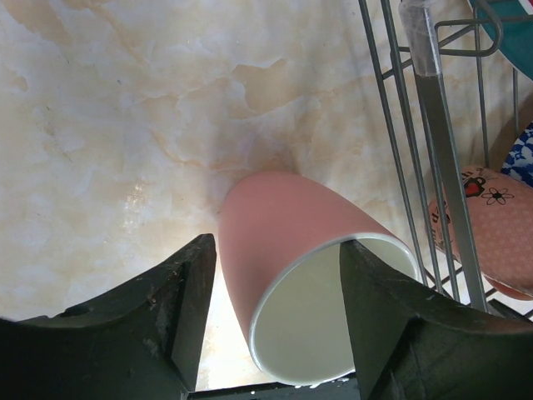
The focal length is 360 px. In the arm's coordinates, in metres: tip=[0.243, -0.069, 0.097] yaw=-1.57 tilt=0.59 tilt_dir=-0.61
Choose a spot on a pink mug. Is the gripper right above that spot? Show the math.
Pink mug: at (287, 218)
Going straight down, the gripper lands at: (275, 246)
Error right in the picture ≈ 0.008 m
Error up in the picture ≈ 0.008 m
Picture right, in the arm's axes = (cos(yaw), sin(yaw)) = (cos(-1.57), sin(-1.57)) = (0.001, -1.000)
Picture up, in the arm's axes = (-sin(yaw), cos(yaw)) = (1.000, 0.001)
Move = error right × picture right + error up × picture up = 0.008 × (0.001, -1.000) + 0.008 × (1.000, 0.001) = (0.008, -0.008) m
New position = tip + move = (0.243, -0.069) + (0.008, -0.008) = (0.251, -0.077) m
Length of the move = √(0.008² + (-0.008)²) = 0.011 m
Lined up (within 0.02 m)? 0.011 < 0.02, so yes
